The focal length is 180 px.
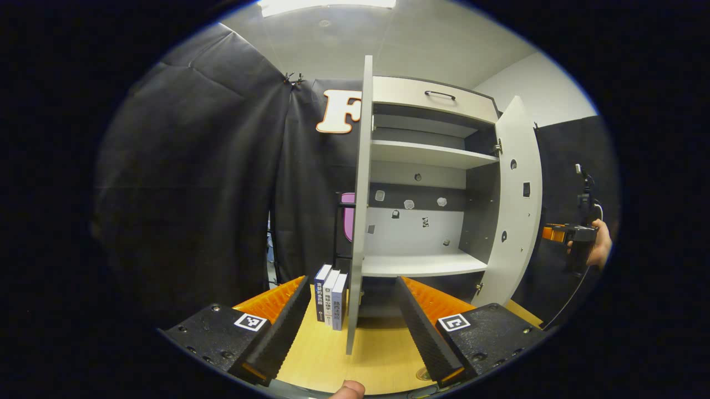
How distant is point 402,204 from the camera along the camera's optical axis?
0.737 m

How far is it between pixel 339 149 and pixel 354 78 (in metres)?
0.535

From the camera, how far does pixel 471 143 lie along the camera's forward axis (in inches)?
25.26

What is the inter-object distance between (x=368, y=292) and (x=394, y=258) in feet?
0.670

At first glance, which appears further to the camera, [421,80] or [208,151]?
[421,80]

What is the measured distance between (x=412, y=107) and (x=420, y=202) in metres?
0.446

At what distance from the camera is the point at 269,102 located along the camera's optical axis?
0.634 meters

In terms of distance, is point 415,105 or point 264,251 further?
point 264,251

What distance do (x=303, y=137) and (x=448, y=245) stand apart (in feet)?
3.063

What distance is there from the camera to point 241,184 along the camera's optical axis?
0.565 metres

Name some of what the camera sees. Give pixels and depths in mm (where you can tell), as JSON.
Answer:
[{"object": "pale cabinet", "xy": [432, 102], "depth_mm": 462}, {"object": "shelves", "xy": [421, 265], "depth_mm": 556}, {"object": "wooden table", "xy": [383, 354]}]

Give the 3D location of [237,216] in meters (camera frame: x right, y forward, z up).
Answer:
(-0.434, 0.557, -0.058)

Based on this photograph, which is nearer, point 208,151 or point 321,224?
point 208,151

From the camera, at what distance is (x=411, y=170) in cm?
73.8

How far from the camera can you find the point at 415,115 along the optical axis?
544 mm

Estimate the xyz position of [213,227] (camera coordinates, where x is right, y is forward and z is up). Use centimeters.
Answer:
(-47.2, 45.3, -9.4)

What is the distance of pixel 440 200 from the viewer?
728mm

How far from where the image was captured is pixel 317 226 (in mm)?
838
